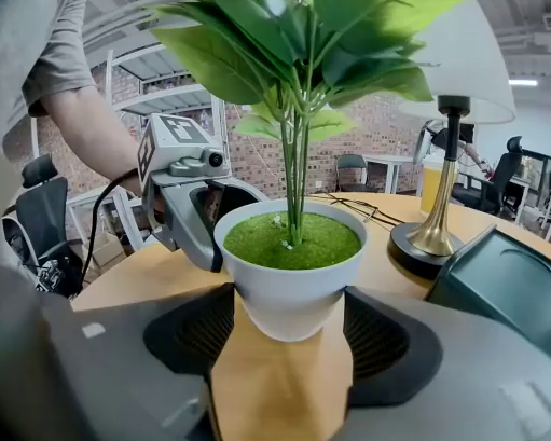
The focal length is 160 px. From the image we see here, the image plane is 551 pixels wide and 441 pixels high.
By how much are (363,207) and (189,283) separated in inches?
15.95

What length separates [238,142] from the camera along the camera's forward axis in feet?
5.96

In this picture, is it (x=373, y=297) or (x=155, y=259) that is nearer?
(x=373, y=297)

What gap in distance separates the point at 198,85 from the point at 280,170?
4.365 feet

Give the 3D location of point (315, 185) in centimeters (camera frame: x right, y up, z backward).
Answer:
(55.6, 48.4, -220.5)

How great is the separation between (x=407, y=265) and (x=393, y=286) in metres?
0.04

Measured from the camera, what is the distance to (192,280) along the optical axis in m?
0.21

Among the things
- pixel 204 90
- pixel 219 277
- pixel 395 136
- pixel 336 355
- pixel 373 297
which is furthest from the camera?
pixel 395 136

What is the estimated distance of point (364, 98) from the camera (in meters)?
1.75

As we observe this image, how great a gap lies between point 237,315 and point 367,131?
264.6 cm

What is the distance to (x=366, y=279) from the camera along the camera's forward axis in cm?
18.3

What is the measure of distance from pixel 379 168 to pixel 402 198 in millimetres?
2233

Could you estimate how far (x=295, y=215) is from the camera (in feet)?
0.33

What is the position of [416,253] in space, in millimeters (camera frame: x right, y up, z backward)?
(187, -49, -172)

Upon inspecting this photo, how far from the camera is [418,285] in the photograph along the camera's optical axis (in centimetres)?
15.4

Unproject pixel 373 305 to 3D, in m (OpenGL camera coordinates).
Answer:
(0.043, -0.039, -0.062)

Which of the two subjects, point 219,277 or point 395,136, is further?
point 395,136

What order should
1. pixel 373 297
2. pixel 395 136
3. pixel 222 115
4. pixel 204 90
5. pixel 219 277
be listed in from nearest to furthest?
1. pixel 373 297
2. pixel 219 277
3. pixel 204 90
4. pixel 222 115
5. pixel 395 136

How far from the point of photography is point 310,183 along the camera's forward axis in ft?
7.17

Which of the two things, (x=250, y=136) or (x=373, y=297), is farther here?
(x=250, y=136)

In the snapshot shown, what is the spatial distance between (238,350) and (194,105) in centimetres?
212.9

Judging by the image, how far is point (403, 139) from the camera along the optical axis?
2.08 meters

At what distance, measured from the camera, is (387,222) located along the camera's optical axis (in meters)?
0.30
